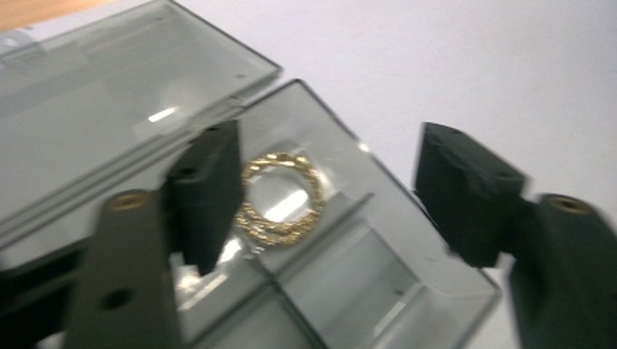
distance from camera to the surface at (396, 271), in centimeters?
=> I'd say 15.8cm.
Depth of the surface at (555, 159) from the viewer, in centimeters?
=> 20.6cm or so.
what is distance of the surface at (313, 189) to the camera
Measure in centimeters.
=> Looks like 16.8cm.
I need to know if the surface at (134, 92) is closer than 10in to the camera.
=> Yes.
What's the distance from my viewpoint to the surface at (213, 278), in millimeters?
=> Approximately 142mm.
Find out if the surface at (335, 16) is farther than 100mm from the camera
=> Yes.
